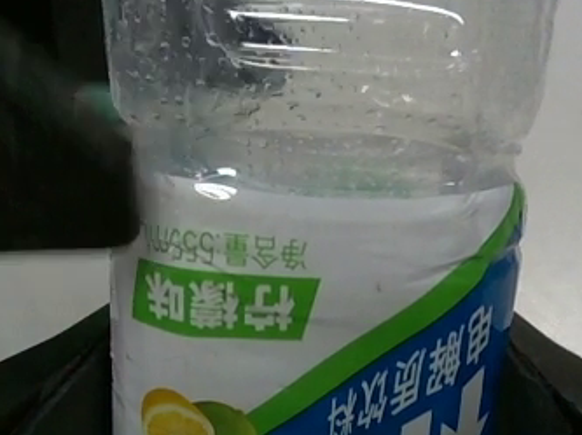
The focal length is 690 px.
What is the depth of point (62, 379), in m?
0.091
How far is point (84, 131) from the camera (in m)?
0.071
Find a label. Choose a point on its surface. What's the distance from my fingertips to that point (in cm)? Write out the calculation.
Where the fingertips would meet: at (314, 297), depth ≈ 14.9 cm
Label: at (310, 343), depth ≈ 8.0 cm
Ahead = object depth - fingertip depth = 8.0 - 14.9 = -6.9 cm
Right of the fingertips ≈ 0.2 cm
Down from the fingertips ≈ -0.2 cm
Straight-line distance = √(ahead² + right² + down²) = √((-6.9)² + 0.2² + (-0.2)²) = 6.9 cm
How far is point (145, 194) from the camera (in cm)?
8.1
